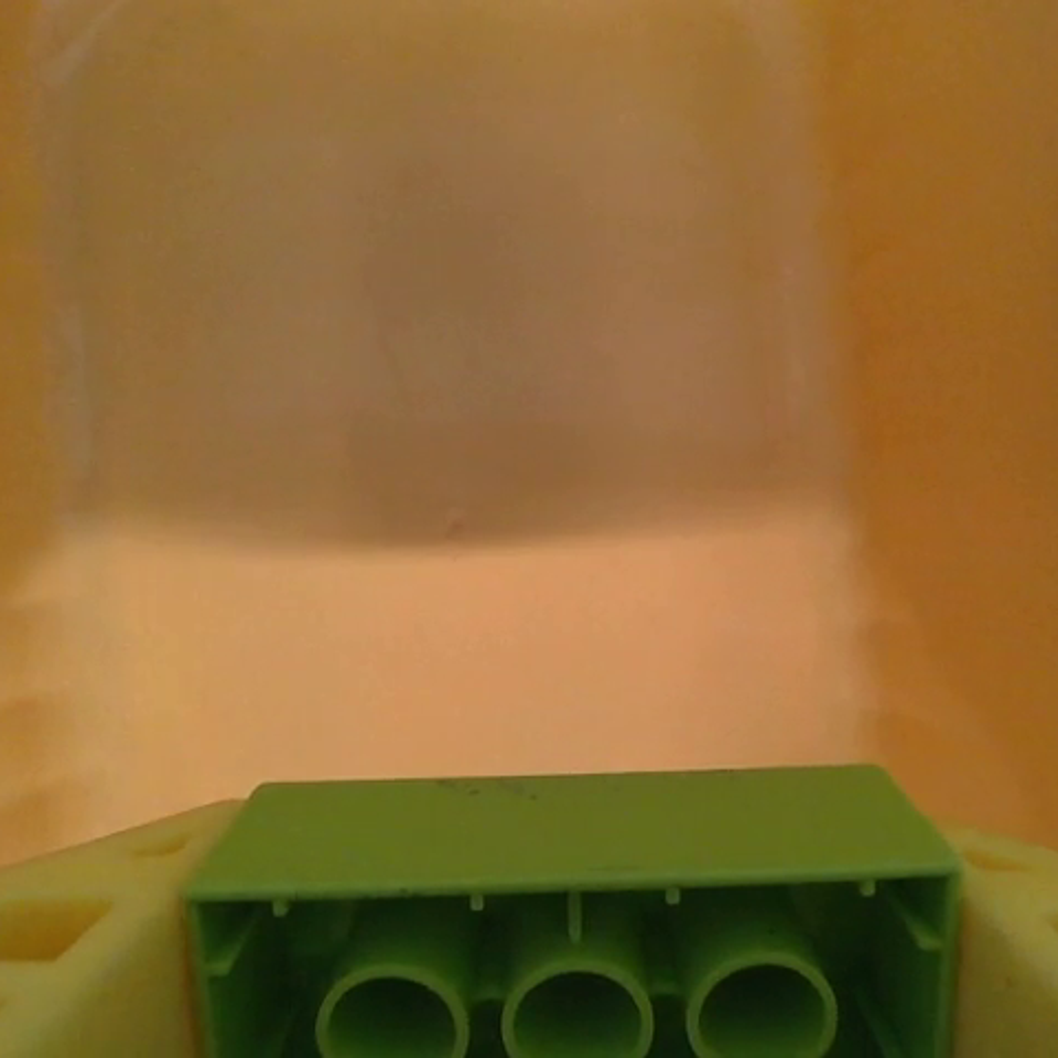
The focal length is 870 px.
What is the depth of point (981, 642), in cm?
13.0
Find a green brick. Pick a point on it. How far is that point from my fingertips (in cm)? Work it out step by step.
Where the fingertips would meet: pixel (581, 852), depth: about 9.4 cm
Green brick: pixel (693, 913), depth: about 7.3 cm
Forward = object depth - fingertip depth = 7.3 - 9.4 = -2.1 cm
Right of the fingertips: about 0.9 cm
Down from the fingertips: about -0.2 cm
Straight-line distance = sqrt(forward^2 + right^2 + down^2) = sqrt((-2.1)^2 + 0.9^2 + (-0.2)^2) = 2.3 cm
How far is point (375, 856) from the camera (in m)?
0.069
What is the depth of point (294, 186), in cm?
15.2
